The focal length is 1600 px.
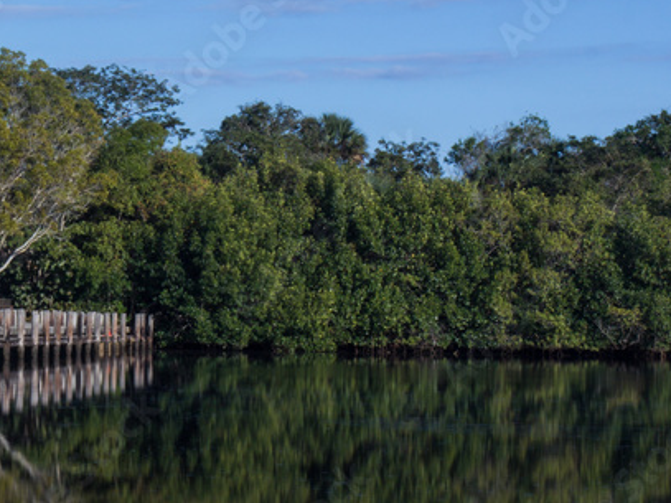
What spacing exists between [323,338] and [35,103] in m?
15.3

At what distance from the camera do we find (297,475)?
1853 cm

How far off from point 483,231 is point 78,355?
20.1 meters

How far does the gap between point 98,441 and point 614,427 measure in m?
9.00

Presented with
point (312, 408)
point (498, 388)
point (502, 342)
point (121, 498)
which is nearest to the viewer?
point (121, 498)

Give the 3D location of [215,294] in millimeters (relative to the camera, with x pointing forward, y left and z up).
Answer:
(58596, 4396, -1571)

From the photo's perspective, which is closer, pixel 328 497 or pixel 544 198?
pixel 328 497

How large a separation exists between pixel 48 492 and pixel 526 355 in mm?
47002

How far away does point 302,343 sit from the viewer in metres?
59.8

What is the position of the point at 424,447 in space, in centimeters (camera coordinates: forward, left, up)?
(2214, -120, -268)

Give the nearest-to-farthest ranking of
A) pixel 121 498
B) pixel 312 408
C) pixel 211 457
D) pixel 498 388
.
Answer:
pixel 121 498, pixel 211 457, pixel 312 408, pixel 498 388

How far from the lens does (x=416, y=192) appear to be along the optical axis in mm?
63428

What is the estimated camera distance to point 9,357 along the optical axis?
137 ft

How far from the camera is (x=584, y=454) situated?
21856 mm

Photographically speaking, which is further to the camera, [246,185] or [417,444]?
[246,185]

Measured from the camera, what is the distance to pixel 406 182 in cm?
6405

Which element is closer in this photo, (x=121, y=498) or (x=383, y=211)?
(x=121, y=498)

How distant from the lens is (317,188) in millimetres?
64069

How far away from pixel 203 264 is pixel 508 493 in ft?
138

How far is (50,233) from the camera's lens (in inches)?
2080

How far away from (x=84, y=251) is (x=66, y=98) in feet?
27.7

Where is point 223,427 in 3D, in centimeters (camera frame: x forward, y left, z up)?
(2486, 174, -275)

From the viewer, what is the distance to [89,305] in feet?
191
